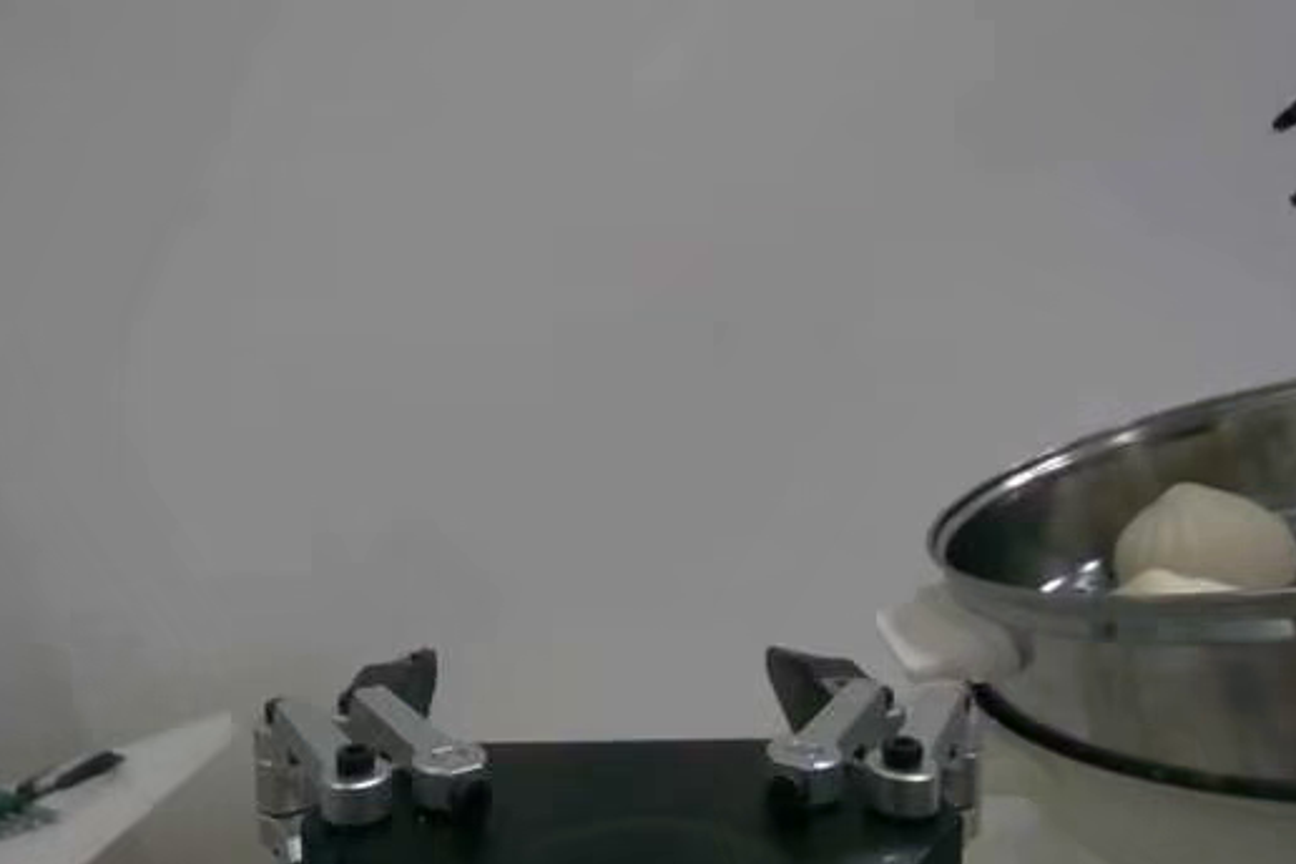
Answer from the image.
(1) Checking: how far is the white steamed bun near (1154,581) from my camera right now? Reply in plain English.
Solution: About 39.7 centimetres.
